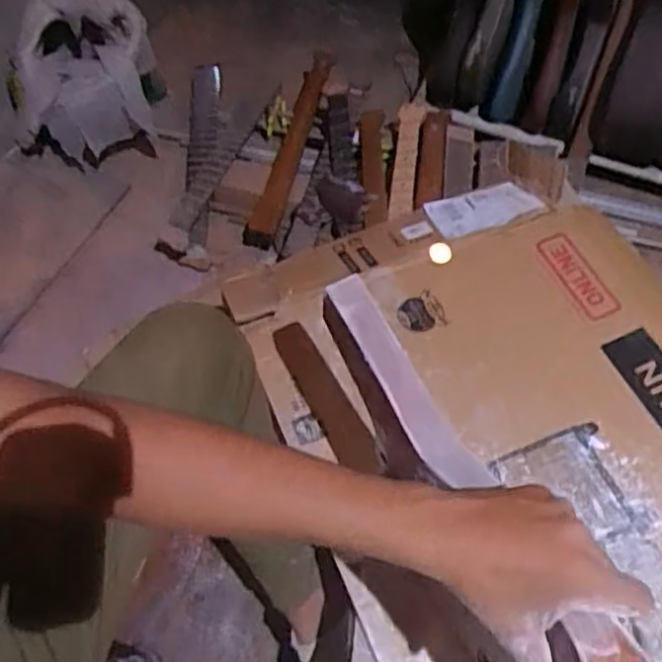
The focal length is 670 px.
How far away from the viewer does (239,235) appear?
4.686ft

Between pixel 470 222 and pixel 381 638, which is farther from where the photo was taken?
pixel 470 222

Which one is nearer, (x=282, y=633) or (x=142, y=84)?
(x=282, y=633)

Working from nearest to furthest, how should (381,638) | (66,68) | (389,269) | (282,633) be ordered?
(381,638)
(389,269)
(282,633)
(66,68)

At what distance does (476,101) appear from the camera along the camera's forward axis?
1.524m

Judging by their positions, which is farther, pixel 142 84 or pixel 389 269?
pixel 142 84

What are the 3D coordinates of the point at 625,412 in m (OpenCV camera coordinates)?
(0.340, 0.093, 0.790)

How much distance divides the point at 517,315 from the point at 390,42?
1203mm

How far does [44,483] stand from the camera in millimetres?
402

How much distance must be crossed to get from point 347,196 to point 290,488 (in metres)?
0.999

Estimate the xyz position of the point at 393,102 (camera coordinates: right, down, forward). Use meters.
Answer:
(0.175, -0.642, 1.871)

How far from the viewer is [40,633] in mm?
530

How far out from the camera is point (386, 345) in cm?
57.2

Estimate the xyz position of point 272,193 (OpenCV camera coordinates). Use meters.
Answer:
(-0.126, -0.294, 1.419)

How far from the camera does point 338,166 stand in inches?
56.59

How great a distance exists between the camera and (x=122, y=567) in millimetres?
611

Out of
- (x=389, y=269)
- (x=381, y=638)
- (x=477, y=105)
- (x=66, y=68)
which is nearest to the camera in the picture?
(x=381, y=638)

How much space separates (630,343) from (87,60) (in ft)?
3.722

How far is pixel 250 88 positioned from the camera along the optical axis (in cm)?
195.2

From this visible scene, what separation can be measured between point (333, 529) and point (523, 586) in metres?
0.119

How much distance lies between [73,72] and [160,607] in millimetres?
1012

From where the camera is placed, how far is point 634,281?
2.843ft

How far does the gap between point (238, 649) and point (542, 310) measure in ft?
2.246
